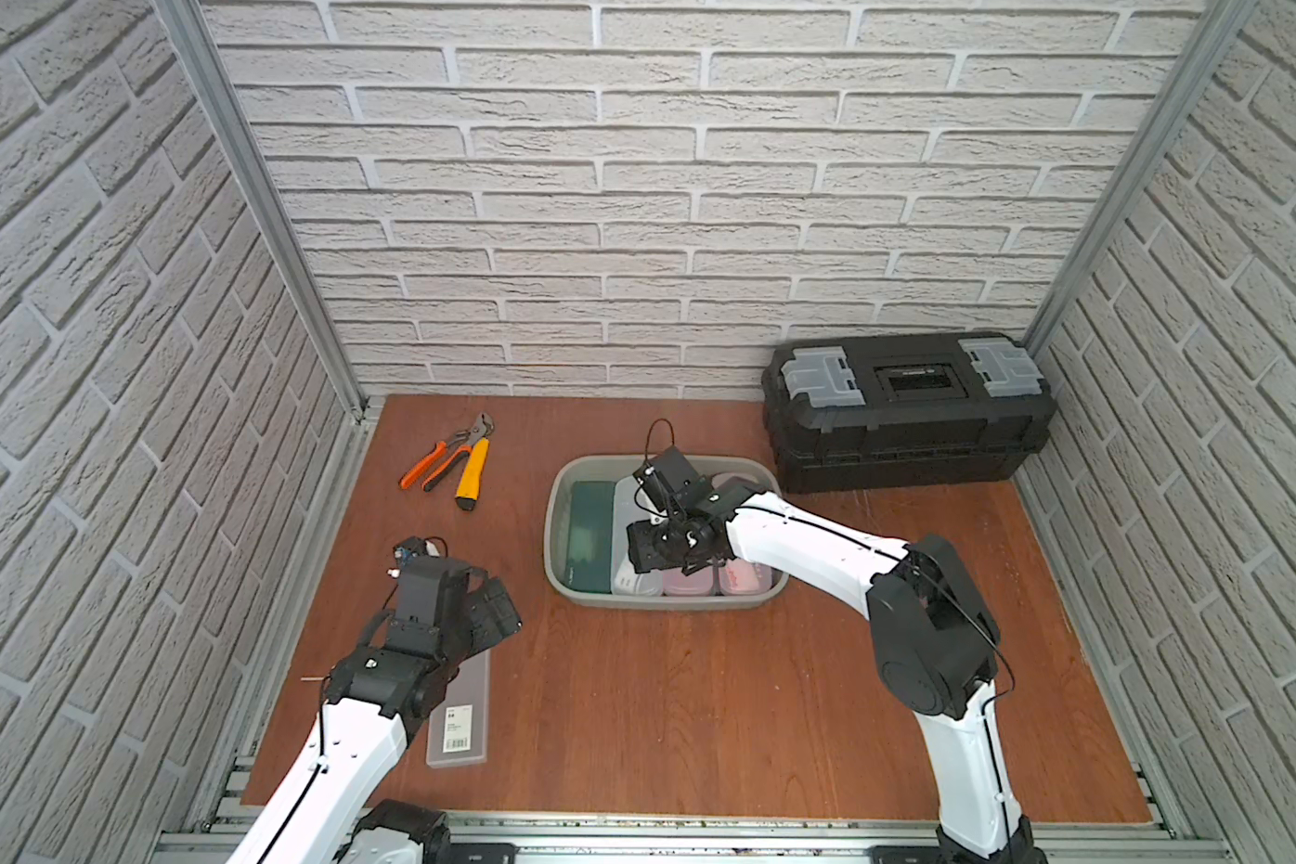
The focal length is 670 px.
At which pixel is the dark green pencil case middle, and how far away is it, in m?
(590, 555), 1.002 m
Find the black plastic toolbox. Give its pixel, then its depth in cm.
(903, 412), 99.9 cm
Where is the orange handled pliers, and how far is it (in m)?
(432, 467), 1.126 m
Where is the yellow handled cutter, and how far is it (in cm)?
(467, 495), 109.0 cm
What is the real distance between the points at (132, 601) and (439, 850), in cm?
42.5
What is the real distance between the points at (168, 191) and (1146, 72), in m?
1.19
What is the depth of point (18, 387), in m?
0.58
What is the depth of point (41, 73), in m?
0.60
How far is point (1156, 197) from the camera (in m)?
0.90
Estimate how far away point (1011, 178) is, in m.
0.94
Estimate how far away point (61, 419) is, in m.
0.63
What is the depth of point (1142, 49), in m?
0.82
